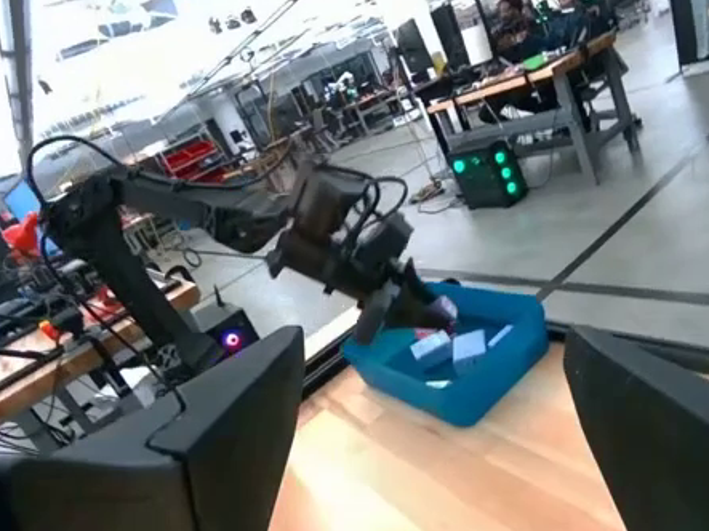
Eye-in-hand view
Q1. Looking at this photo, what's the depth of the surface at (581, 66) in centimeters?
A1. 319

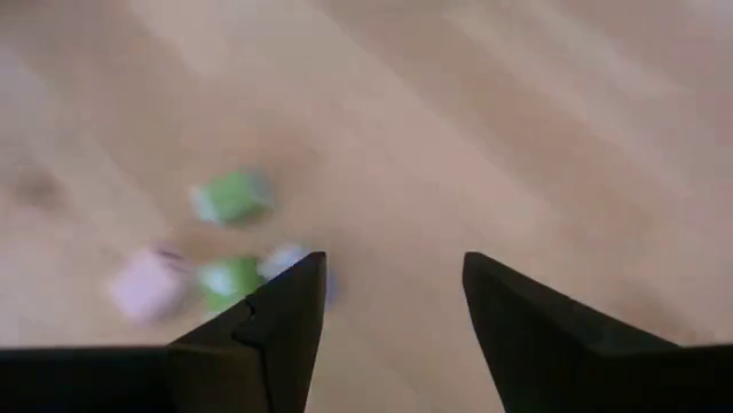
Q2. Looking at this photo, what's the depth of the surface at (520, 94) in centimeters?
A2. 23

